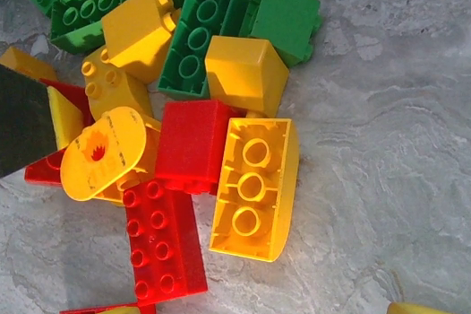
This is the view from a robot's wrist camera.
For the slowest grab of the flat red brick at (163,238), should the gripper parked at the left or right edge of the picture be used?
=> right
If a waterline drawn on the image rose steadily from its bottom edge, which of the flat red brick at (163,238) or the yellow brick at (255,190) would it reach last?
=> the yellow brick
Would it be wrong to deny that the yellow brick at (255,190) is to the left of the flat red brick at (163,238), from the camera's perspective?
=> no
